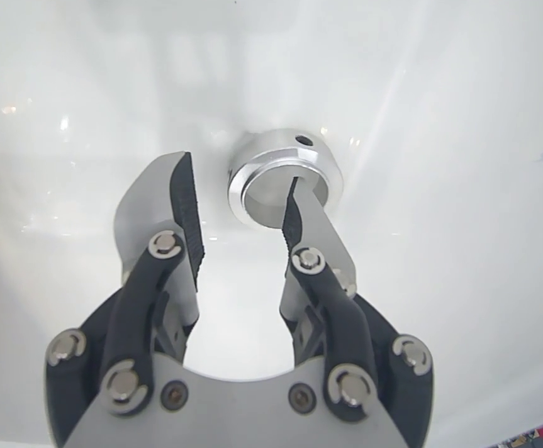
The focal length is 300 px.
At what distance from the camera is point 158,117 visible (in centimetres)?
11.0

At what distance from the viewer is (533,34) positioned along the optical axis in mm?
105

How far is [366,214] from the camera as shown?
0.544ft

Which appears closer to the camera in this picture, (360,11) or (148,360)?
(148,360)

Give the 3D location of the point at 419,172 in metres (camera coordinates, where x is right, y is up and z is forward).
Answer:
(0.070, 0.025, 0.148)

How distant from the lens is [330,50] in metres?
0.101

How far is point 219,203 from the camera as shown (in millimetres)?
147

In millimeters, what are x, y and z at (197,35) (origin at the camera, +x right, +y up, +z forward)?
(-24, 63, 91)

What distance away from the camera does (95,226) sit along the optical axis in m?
0.149

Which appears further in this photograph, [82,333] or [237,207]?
[237,207]

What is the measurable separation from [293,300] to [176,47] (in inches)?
3.55

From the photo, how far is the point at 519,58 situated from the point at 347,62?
6.8 centimetres

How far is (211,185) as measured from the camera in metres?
0.138

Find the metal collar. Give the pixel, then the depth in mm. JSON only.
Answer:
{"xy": [268, 158], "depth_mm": 116}

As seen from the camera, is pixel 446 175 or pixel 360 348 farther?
pixel 446 175

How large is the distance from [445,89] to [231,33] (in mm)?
86

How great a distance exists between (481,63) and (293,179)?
0.083 metres

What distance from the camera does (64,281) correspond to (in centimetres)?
17.9
